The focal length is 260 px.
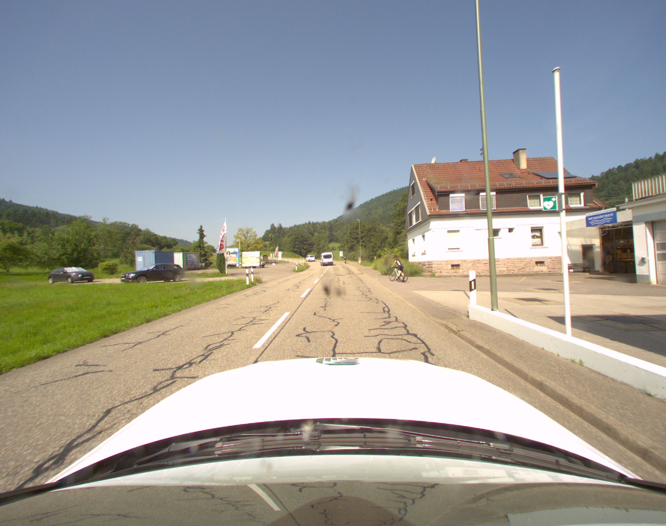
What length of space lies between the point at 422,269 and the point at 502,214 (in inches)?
296

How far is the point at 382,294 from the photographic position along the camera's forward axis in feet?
34.8

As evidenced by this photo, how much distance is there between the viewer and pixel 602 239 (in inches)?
856

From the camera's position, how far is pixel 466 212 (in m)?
20.7

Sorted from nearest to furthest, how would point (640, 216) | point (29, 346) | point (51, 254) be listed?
1. point (29, 346)
2. point (640, 216)
3. point (51, 254)

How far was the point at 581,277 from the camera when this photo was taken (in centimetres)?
1679

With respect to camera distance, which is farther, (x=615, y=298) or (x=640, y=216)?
(x=640, y=216)

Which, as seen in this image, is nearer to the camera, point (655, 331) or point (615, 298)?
point (655, 331)

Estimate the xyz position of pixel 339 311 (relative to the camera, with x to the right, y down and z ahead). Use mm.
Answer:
(195, 1340, 7472)

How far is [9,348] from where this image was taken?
600 cm

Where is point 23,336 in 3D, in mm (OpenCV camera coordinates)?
(-7844, 1839, 6772)

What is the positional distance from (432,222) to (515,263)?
7097 millimetres

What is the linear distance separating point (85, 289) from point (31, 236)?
30.3 meters

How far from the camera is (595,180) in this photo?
798 inches

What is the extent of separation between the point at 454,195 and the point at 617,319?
1664 cm

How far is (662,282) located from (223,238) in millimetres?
31042

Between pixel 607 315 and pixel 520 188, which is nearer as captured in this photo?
pixel 607 315

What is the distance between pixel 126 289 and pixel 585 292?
2374 cm

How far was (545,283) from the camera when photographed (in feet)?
48.9

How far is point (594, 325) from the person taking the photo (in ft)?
19.1

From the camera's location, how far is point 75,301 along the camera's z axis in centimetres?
1183

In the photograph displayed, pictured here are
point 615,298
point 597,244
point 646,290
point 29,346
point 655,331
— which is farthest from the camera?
point 597,244

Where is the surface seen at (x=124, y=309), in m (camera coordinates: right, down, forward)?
(-7.98, 1.74, 10.21)
